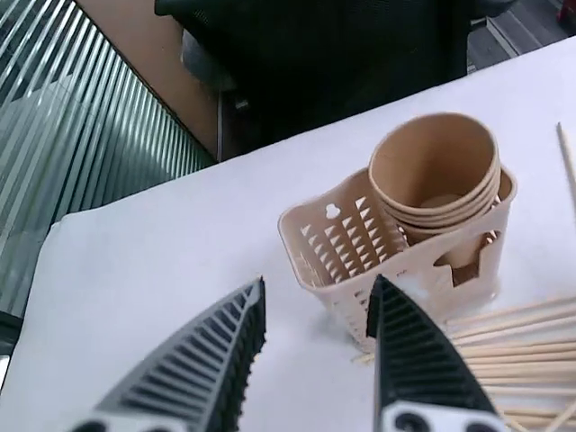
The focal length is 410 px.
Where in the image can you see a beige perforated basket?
(328, 256)

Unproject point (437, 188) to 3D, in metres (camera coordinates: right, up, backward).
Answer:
(0.112, 0.021, -0.303)

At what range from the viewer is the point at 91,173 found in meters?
0.798

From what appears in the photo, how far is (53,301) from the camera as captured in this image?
0.556 metres

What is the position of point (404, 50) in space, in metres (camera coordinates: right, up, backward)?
(0.199, 0.283, -0.698)

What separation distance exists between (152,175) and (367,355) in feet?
2.490

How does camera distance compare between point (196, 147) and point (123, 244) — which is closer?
point (123, 244)

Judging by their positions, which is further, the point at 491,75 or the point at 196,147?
the point at 196,147

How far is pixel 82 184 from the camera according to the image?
30.35 inches

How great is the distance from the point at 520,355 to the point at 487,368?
28 mm

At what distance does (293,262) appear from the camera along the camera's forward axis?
265 mm

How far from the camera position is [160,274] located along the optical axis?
1.684 ft

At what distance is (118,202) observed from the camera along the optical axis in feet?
2.041

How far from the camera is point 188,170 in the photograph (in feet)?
3.628

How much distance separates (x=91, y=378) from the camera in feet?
1.531

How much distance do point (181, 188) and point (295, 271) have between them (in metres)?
0.372

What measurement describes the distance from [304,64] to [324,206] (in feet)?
1.473

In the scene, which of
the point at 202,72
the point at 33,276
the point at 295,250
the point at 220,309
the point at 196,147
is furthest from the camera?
the point at 196,147
